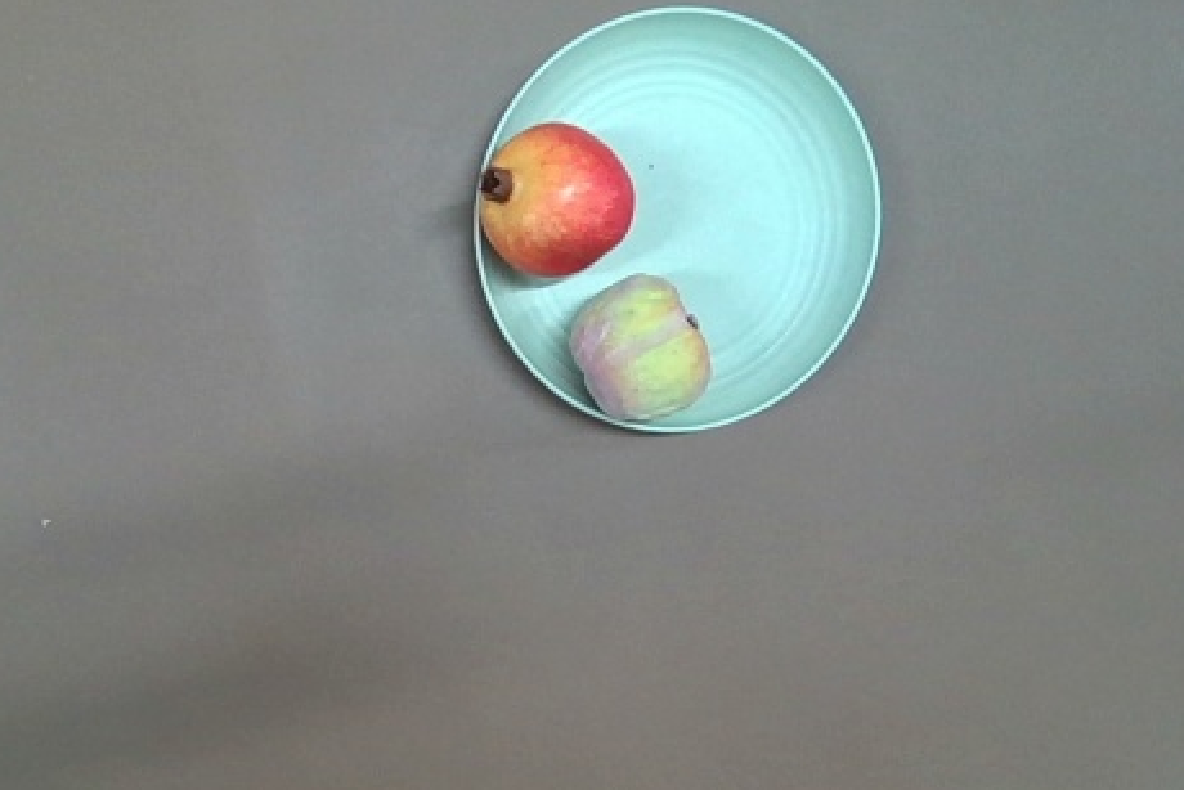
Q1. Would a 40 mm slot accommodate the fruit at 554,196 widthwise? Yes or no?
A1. No.

